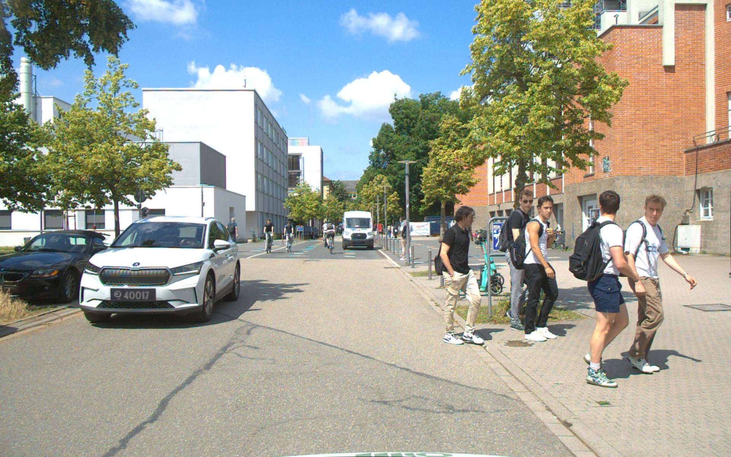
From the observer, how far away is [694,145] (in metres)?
24.9

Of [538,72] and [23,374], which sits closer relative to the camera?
[23,374]

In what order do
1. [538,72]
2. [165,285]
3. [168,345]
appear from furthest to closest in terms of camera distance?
[538,72] → [165,285] → [168,345]

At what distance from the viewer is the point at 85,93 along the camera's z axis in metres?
29.3

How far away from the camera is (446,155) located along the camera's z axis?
60.0 ft

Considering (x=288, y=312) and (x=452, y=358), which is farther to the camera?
(x=288, y=312)

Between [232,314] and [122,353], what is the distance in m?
3.40

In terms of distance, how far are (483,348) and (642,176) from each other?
20.1m

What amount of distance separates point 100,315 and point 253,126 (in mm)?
60461

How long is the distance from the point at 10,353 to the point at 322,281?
9832 mm

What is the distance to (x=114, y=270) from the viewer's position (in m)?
9.10

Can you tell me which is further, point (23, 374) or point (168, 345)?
point (168, 345)

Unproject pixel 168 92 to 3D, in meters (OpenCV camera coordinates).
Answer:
(-22.26, -13.82, 67.53)

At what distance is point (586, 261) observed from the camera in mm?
5798

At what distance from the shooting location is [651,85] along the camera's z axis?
2523cm

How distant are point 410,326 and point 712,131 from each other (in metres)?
21.2

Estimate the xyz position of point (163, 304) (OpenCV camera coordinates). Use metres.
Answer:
(-3.10, 1.14, 9.16)

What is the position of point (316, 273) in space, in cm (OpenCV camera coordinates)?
(-177, 149, 1963)

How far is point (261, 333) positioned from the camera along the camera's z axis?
8.81 meters

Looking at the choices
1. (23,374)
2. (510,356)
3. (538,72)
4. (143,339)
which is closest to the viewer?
(23,374)

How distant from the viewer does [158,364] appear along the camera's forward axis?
6865 millimetres

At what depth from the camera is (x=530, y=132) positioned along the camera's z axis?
30.5ft

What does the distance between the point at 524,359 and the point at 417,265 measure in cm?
1623
